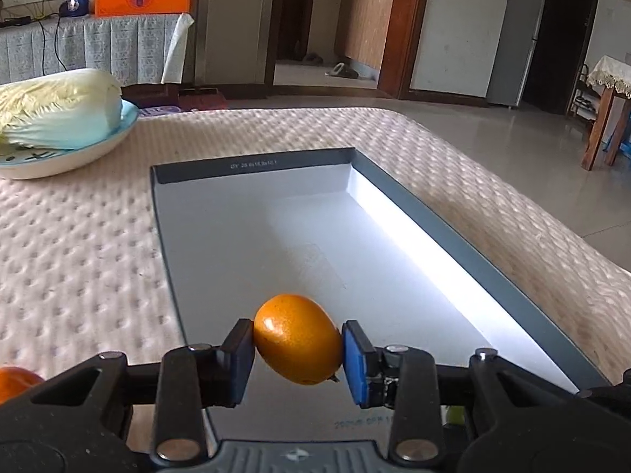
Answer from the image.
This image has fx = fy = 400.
Please work out how wide the orange fruit at (298, 339) is.
[A] 5.1 cm
[B] 2.7 cm
[C] 0.8 cm
[D] 1.5 cm
B
Which is further off, the orange fruit at (298, 339) or the plate?
[A] the orange fruit
[B] the plate
B
Based on this photo, what's the distance between the orange fruit at (298, 339) and the plate at (55, 161)?
[A] 11.8 cm
[B] 18.7 cm
[C] 29.8 cm
[D] 47.4 cm
C
